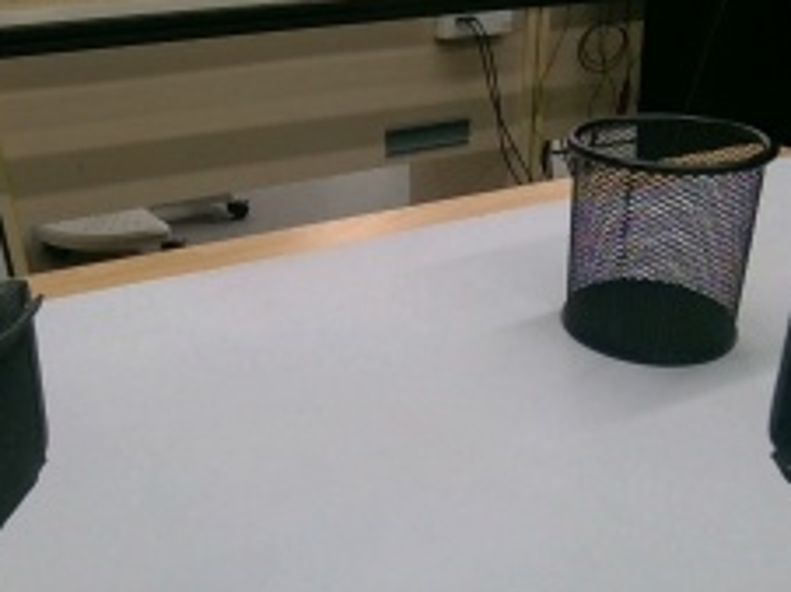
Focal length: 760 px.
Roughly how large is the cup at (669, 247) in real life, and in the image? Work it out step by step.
True size ≈ 12.5 cm
Endpoints: (667, 366), (672, 117)
Size in pixels = √((672 − 667)² + (366 − 117)²) = 249 px
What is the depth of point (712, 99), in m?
1.45
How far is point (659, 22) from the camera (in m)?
1.47
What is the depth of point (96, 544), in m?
0.26
